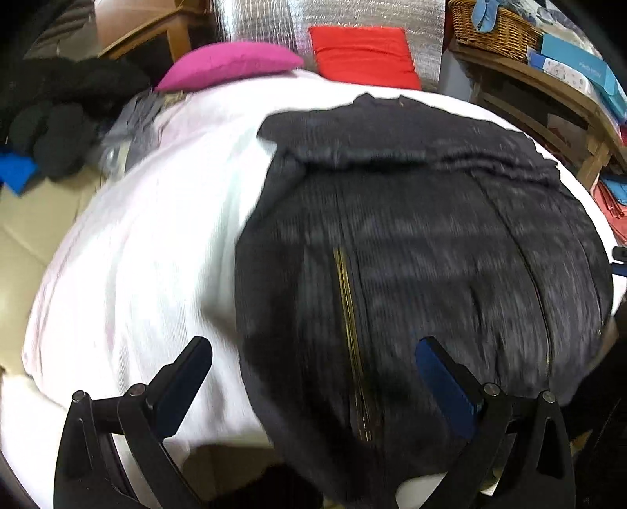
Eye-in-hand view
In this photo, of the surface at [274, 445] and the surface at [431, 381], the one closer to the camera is the surface at [431, 381].
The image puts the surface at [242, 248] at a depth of 0.176m.
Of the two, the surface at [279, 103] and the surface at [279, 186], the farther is the surface at [279, 103].
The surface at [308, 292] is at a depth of 0.157m.
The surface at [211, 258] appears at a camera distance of 0.200m.
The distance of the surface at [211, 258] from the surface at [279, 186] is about 0.089m.
